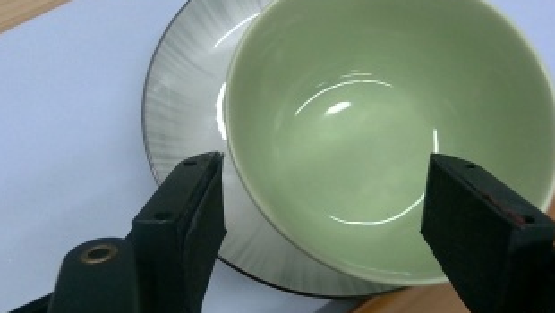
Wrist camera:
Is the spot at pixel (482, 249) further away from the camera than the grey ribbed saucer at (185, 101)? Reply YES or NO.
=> NO
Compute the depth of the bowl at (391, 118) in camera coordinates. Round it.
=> I'd estimate 8 in.
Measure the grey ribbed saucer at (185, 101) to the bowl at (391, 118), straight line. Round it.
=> Roughly 4 in in a straight line.
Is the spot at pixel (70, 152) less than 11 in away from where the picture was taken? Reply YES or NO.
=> YES
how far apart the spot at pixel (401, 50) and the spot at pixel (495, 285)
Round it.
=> approx 5 in
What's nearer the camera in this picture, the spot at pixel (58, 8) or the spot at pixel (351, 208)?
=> The closer one is the spot at pixel (351, 208).
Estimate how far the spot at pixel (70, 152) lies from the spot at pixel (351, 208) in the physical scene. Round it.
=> I get 6 in.
